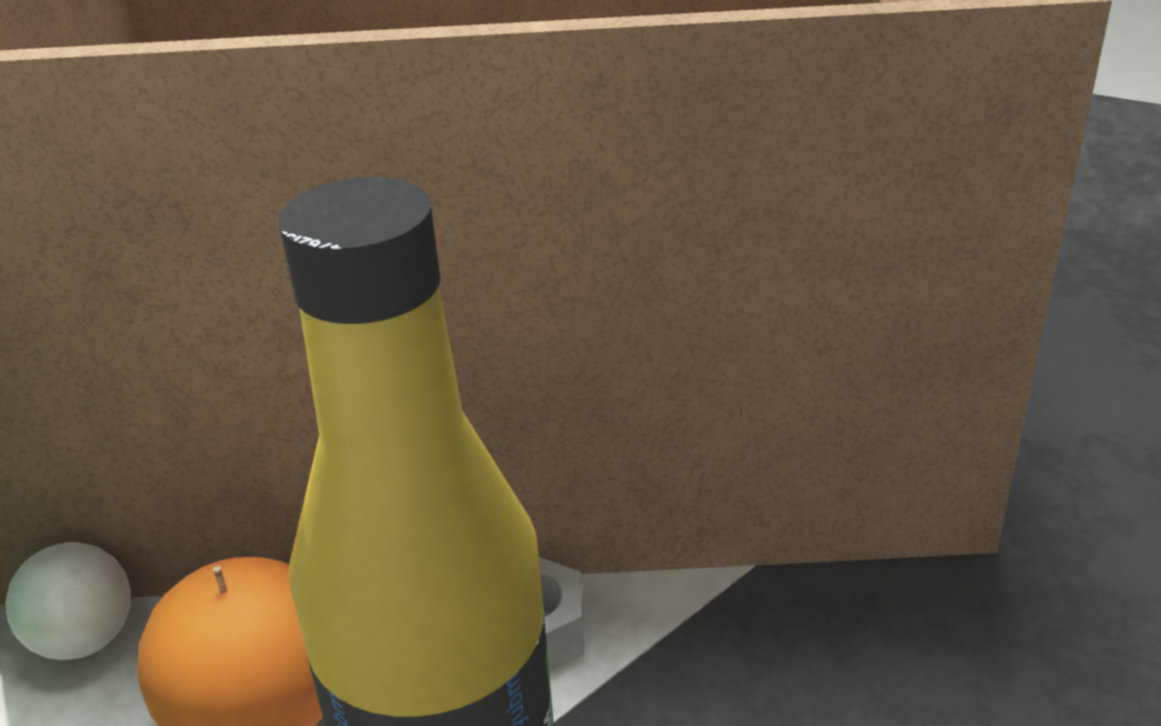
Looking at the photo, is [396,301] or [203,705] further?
[203,705]

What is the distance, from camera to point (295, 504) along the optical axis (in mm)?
450

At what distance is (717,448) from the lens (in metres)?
0.440

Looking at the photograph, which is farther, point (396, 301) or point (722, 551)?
point (722, 551)

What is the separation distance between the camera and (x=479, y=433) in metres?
0.433

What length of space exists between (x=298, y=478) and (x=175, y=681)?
0.092 meters

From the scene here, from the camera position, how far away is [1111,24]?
9.202 ft

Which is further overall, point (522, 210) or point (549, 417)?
point (549, 417)

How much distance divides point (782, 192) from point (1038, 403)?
0.238 m

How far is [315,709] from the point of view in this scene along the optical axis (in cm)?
39.2

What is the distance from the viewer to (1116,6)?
2.899 m

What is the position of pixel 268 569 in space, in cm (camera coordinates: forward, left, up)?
(40.1, 10.4, -6.9)

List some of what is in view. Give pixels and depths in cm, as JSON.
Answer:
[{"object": "bottle", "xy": [402, 486], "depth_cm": 25.6}]

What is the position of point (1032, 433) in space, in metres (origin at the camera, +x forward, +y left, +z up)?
(0.536, -0.202, -0.031)

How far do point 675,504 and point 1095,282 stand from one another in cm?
31.4

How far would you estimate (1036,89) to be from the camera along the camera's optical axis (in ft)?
1.192

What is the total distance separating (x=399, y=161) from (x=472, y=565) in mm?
154

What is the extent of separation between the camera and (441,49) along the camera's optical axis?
35.2 cm
